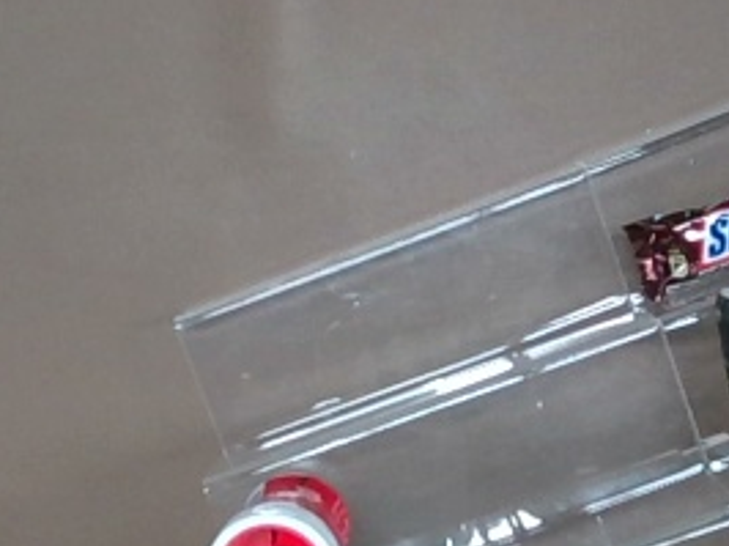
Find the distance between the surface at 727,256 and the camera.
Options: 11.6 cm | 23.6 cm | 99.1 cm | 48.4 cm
48.4 cm
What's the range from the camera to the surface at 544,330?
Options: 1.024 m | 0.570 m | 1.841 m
0.570 m
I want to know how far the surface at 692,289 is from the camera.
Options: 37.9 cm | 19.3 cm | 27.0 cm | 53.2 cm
53.2 cm
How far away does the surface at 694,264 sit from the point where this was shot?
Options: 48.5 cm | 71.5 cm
48.5 cm
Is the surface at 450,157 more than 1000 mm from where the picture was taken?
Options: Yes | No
No
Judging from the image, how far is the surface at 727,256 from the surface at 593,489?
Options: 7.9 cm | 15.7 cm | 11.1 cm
15.7 cm
